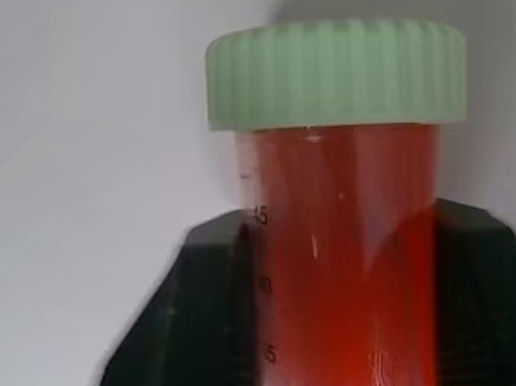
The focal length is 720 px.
> What is the longest measurement of the green screw cap, in centimetres?
Somewhere around 3.2 centimetres.
> The green screw cap: how wide, in centimetres?
Probably around 1.2 centimetres.
> what is distance of the green screw cap to the camera
Answer in centimetres.
About 8.2 centimetres.
